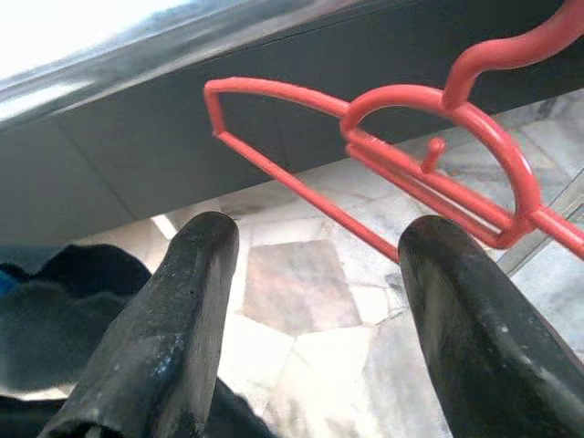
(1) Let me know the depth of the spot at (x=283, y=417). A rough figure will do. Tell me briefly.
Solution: 30 inches.
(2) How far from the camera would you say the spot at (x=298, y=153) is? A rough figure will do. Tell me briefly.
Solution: Estimated at 32 inches.
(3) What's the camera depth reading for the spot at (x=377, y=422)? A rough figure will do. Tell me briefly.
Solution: Looks like 29 inches.
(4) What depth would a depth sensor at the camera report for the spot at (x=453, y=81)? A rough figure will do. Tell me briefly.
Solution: Approximately 4 inches.
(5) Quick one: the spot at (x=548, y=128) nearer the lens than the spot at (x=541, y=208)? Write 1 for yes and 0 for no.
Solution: 0
